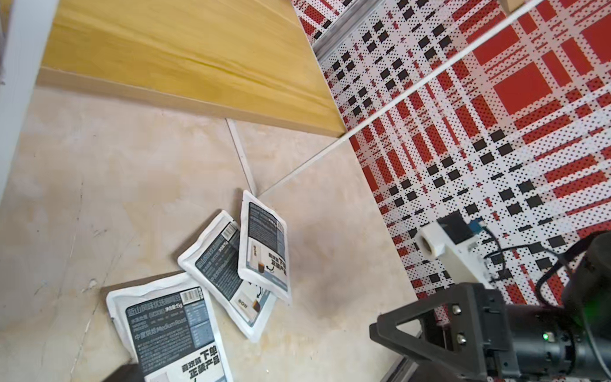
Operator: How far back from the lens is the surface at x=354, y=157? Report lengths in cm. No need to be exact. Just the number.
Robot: 75
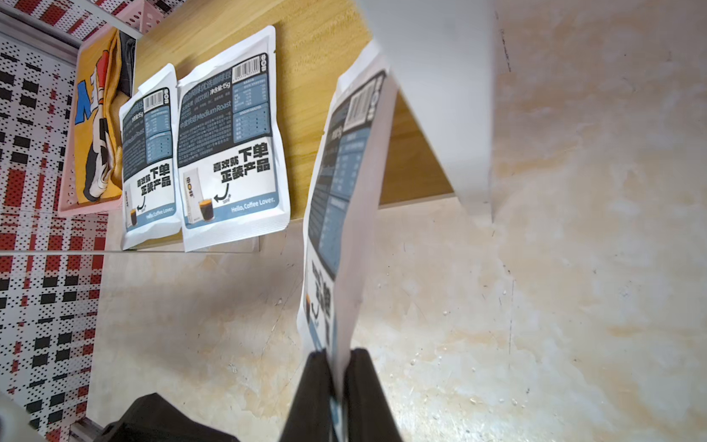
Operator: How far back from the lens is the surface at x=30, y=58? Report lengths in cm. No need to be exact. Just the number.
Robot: 53
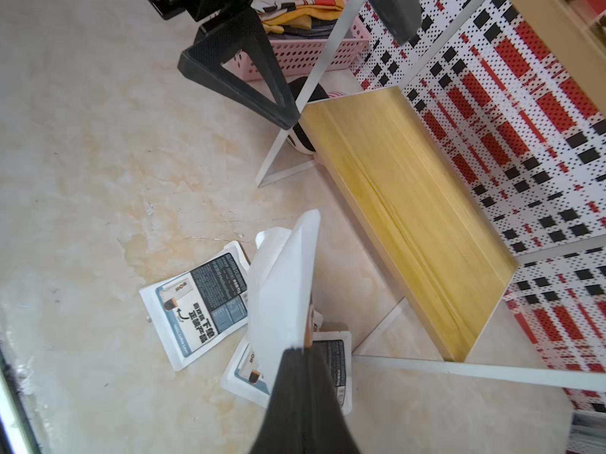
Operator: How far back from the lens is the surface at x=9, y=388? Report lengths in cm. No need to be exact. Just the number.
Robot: 23
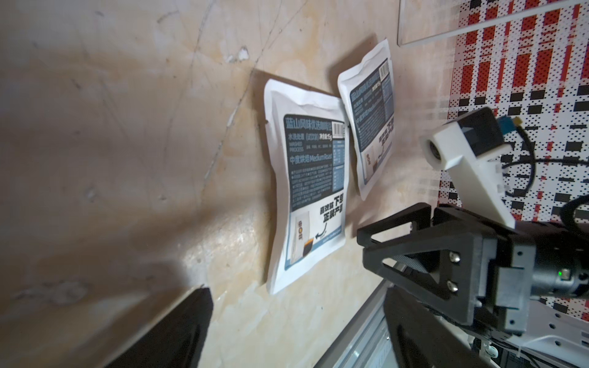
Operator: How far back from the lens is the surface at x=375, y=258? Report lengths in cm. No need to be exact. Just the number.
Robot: 18
